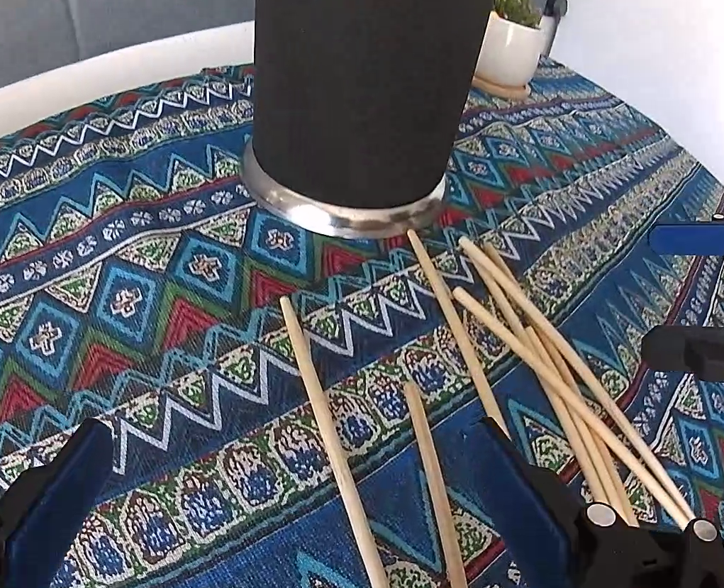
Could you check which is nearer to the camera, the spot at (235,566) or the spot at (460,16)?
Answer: The spot at (235,566)
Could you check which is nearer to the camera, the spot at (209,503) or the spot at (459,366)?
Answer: The spot at (209,503)
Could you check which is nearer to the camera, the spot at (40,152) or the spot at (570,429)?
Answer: The spot at (570,429)
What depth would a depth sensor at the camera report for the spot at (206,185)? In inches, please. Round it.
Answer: 8 inches
